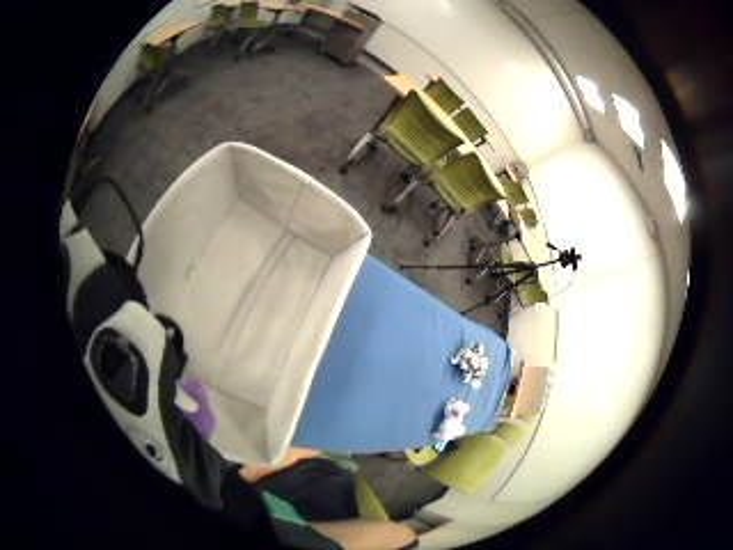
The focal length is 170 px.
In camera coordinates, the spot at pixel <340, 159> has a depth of 111.0 cm.
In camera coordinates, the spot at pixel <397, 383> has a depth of 28.7 cm.
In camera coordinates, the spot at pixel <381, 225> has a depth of 111.5 cm.
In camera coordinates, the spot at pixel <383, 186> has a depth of 122.5 cm.
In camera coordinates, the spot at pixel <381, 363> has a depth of 28.0 cm.
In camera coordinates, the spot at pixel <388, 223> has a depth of 114.9 cm.
